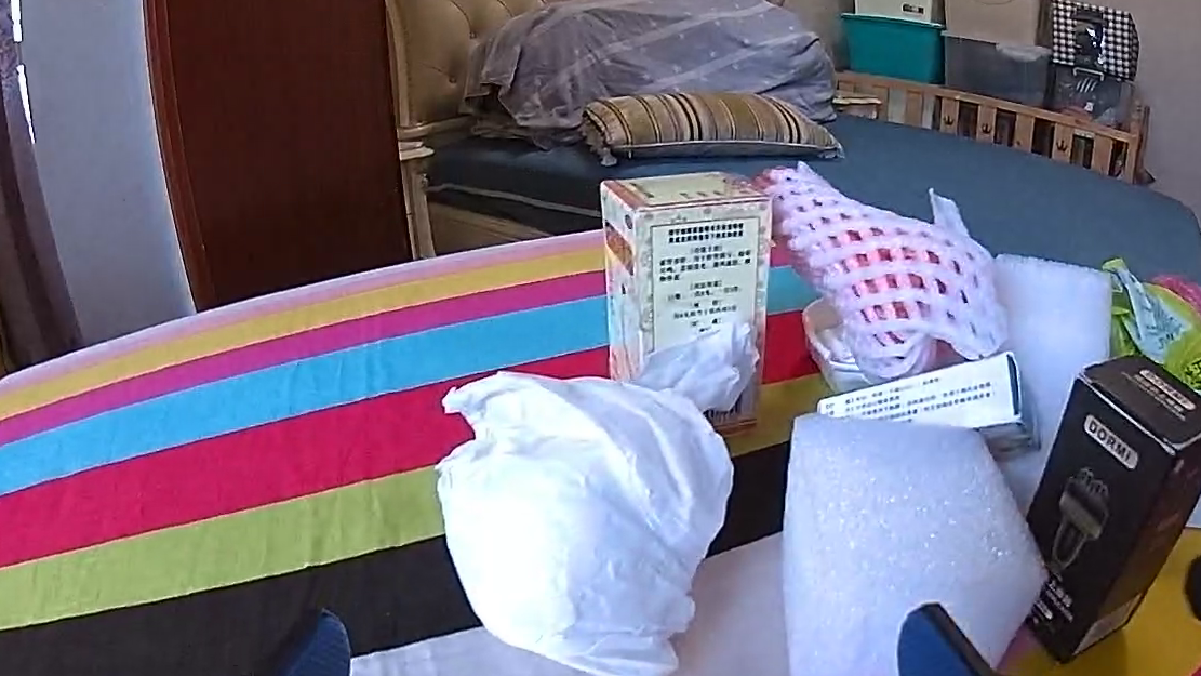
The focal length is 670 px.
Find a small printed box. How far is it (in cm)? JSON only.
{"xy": [683, 241], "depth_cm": 22.4}
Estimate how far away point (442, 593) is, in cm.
20.8
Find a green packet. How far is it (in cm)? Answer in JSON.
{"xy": [1158, 323], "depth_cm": 25.3}
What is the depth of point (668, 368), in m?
0.24
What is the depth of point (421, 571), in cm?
21.6
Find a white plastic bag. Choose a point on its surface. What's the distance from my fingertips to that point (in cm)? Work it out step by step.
Where the fingertips would meet: pixel (625, 605), depth: about 13.1 cm
White plastic bag: pixel (582, 504), depth: about 16.8 cm
Ahead = object depth - fingertip depth = 16.8 - 13.1 = 3.7 cm
Right of the fingertips: about -1.1 cm
Down from the fingertips: about -1.6 cm
Straight-line distance = sqrt(ahead^2 + right^2 + down^2) = sqrt(3.7^2 + (-1.1)^2 + (-1.6)^2) = 4.2 cm
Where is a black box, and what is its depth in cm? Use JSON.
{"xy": [1134, 455], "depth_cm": 13.3}
